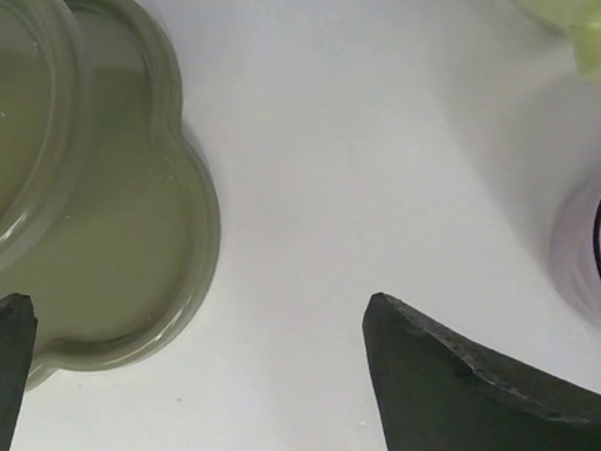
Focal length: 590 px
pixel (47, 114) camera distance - 214 millimeters
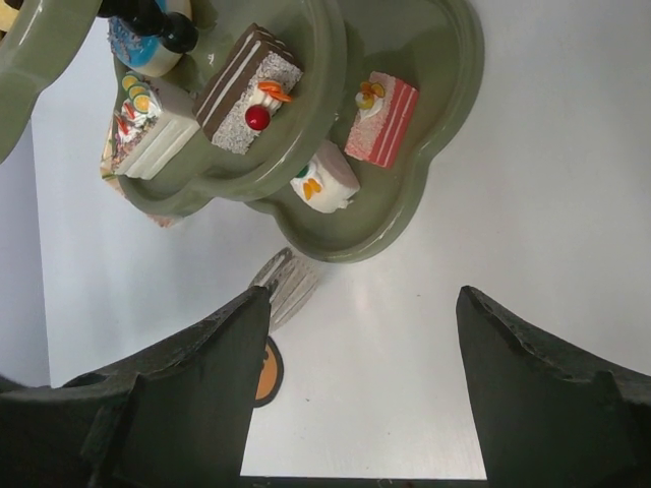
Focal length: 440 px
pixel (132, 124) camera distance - 288 millimeters
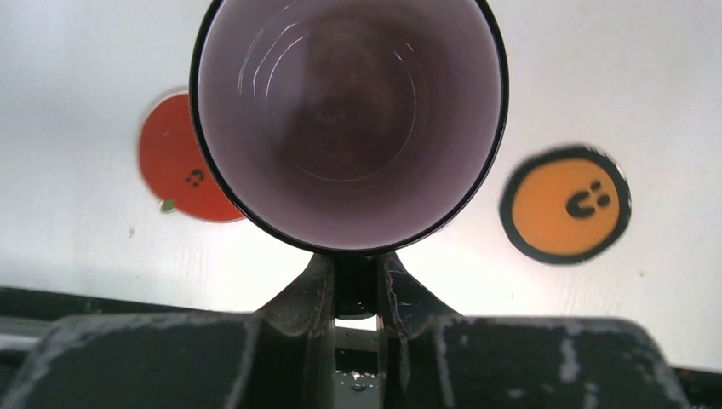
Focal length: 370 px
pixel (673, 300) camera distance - 268 millimeters
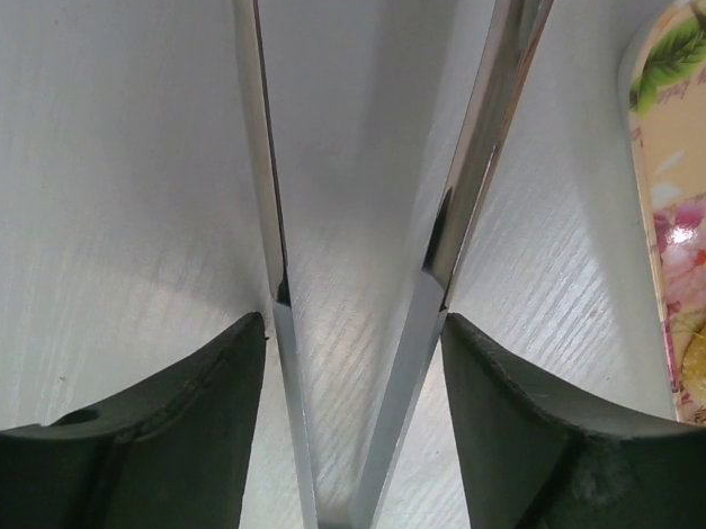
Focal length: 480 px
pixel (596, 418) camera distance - 71 millimeters
